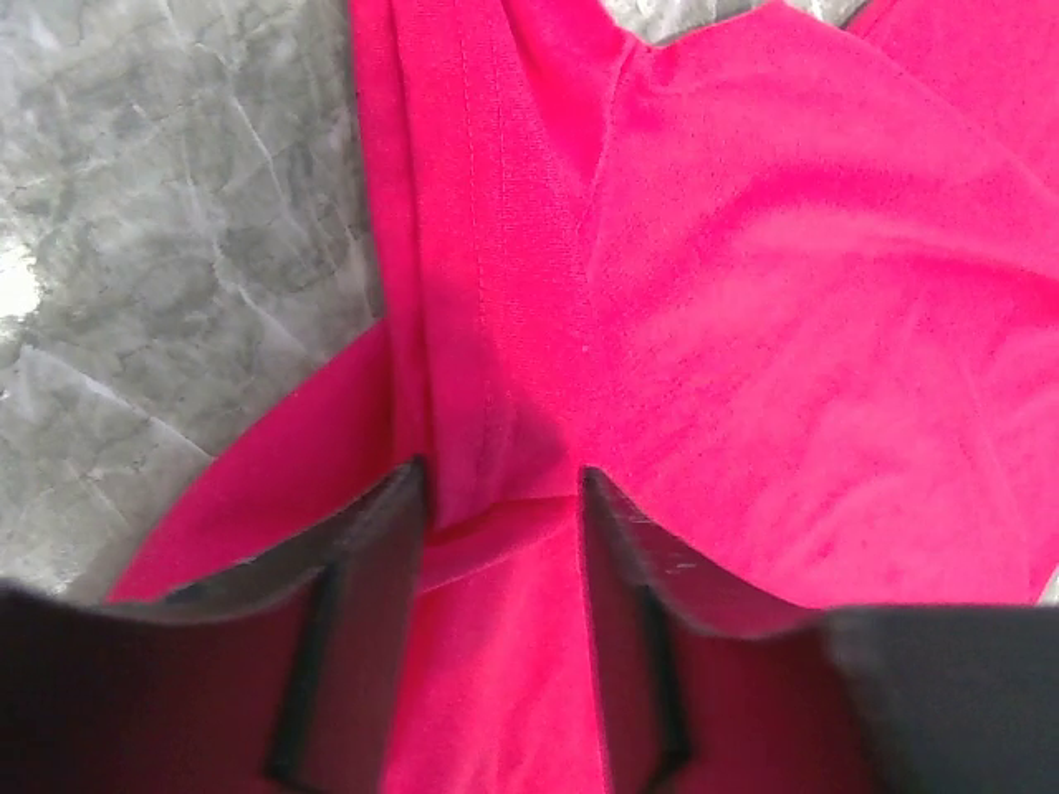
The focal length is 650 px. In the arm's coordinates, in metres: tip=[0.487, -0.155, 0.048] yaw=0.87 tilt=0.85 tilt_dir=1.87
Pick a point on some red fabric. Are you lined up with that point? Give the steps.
Red fabric: at (737, 268)
Where the gripper would land, going straight down: (468, 459)
Error right in the image ≈ 0.108 m
Error up in the image ≈ 0.048 m
Image right, in the arm's axes = (cos(yaw), sin(yaw)) = (cos(0.87), sin(0.87)) = (0.645, 0.764)
Image up, in the arm's axes = (-sin(yaw), cos(yaw)) = (-0.764, 0.645)
Move = error right × image right + error up × image up = 0.108 × (0.645, 0.764) + 0.048 × (-0.764, 0.645) = (0.033, 0.113) m
New position = tip + move = (0.487, -0.155) + (0.033, 0.113) = (0.520, -0.042) m
Length of the move = √(0.033² + 0.113²) = 0.118 m
Lined up (within 0.02 m)? 0.118 ≥ 0.02, so no
